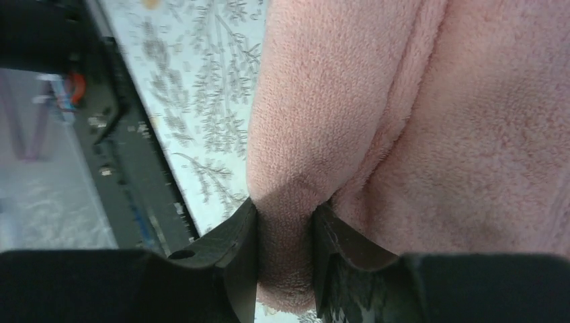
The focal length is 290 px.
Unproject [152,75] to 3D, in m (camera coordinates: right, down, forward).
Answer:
(-0.111, -0.074, 0.238)

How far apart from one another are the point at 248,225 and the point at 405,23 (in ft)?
0.289

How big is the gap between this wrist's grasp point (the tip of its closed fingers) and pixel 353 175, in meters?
0.040

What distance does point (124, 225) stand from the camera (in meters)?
0.283

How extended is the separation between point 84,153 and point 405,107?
331 mm

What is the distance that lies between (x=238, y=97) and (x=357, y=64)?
0.362 feet

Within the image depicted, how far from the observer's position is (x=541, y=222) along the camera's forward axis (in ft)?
0.336

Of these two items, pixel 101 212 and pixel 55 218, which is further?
pixel 55 218

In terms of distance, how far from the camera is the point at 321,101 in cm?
10.0

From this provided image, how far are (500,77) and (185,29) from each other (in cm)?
19.7

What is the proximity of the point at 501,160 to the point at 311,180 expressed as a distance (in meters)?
0.069

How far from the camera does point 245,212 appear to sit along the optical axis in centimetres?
11.3

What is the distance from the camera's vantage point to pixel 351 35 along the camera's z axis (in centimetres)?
9.5

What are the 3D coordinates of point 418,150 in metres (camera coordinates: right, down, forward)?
(0.053, -0.006, 0.118)

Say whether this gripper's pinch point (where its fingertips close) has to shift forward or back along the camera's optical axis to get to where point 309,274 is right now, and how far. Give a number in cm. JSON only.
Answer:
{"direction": "back", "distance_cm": 3.0}

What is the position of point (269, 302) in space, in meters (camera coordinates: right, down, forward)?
(-0.007, 0.058, 0.122)

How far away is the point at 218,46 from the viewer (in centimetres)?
19.6

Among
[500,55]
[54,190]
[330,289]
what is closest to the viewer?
[330,289]

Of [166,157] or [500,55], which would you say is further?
[166,157]

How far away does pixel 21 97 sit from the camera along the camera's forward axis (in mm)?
391

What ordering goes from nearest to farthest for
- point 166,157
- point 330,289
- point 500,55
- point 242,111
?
point 330,289 < point 500,55 < point 242,111 < point 166,157

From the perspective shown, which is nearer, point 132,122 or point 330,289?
point 330,289

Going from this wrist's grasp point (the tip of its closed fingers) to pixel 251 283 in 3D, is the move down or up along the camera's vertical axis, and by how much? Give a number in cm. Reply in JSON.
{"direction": "down", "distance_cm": 2.2}

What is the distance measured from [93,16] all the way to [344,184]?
0.295 metres

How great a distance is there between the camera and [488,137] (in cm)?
10.5

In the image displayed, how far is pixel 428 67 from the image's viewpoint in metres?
0.113

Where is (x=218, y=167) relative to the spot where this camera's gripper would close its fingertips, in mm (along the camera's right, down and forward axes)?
(-49, -15, 61)
